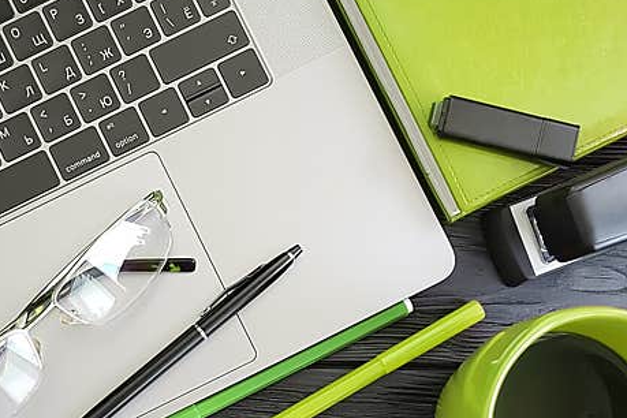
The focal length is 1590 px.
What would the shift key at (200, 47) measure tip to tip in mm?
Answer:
about 40 mm
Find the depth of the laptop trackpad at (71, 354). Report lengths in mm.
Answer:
about 671 mm
